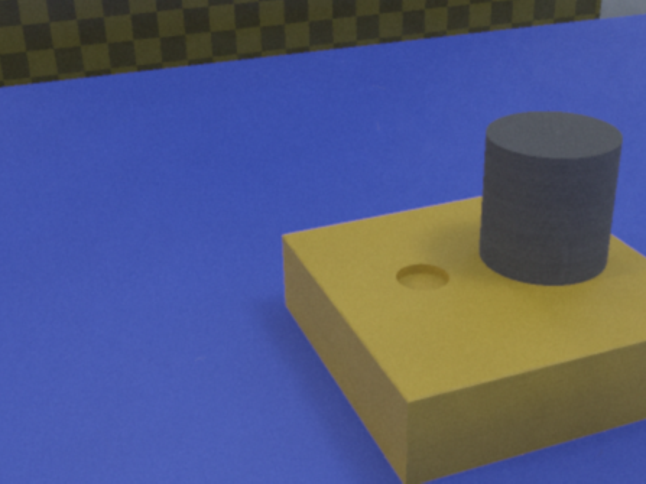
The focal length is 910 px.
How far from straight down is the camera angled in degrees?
62°

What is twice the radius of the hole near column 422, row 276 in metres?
0.018 m

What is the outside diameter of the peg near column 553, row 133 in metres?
0.042 m

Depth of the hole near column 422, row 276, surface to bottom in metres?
0.004 m

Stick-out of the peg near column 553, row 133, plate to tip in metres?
0.044 m

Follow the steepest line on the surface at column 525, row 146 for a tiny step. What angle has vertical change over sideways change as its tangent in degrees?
1°

